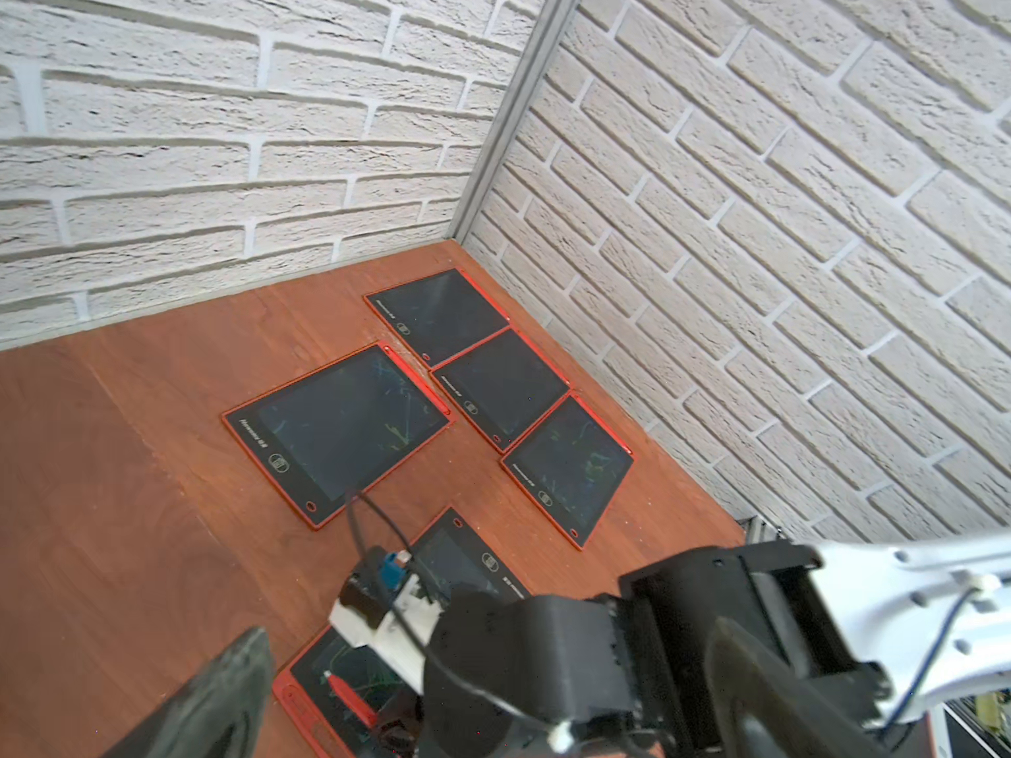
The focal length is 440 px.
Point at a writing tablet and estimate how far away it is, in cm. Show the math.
Position in the image: (347, 420)
Opposite edges: (266, 475), (406, 364)
Size in the image = √((406 − 266)² + (475 − 364)²) = 179 px
Real size ≈ 21.0 cm
Depth = focal length × real size / size in the image = 440 × 21.0 / 179 = 51.6 cm
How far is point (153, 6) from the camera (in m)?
0.329
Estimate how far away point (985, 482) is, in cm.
54.8
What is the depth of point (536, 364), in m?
0.711
